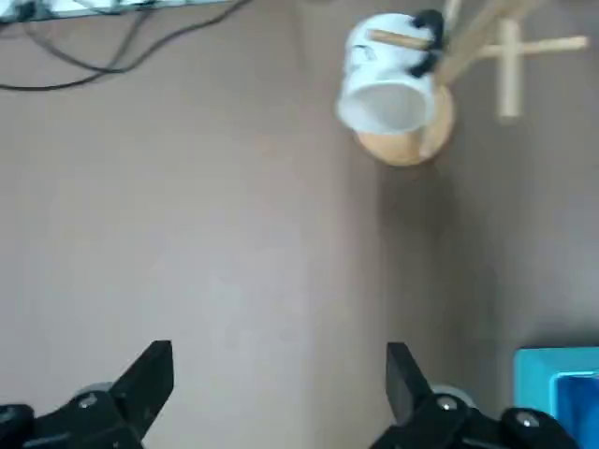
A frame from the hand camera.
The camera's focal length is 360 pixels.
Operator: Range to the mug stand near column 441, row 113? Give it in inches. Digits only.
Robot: 21.3
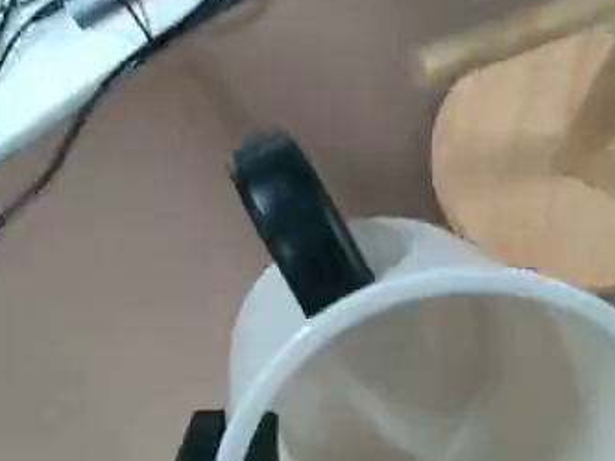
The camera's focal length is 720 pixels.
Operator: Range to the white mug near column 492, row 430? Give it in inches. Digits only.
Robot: 7.7
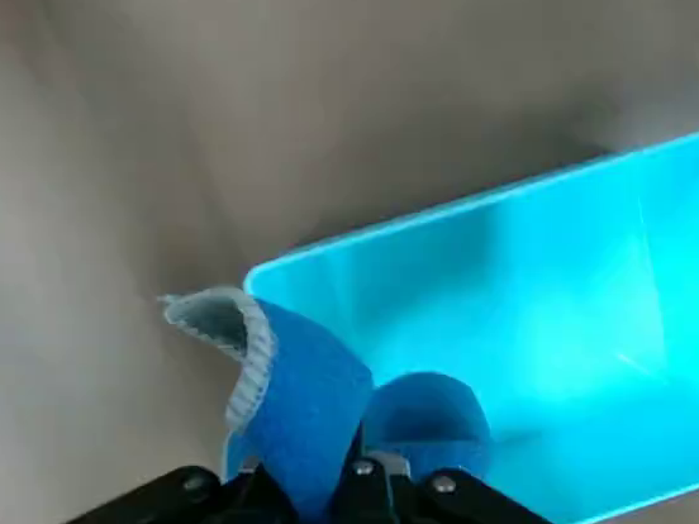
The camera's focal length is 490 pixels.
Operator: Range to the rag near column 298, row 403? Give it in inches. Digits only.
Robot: 4.3
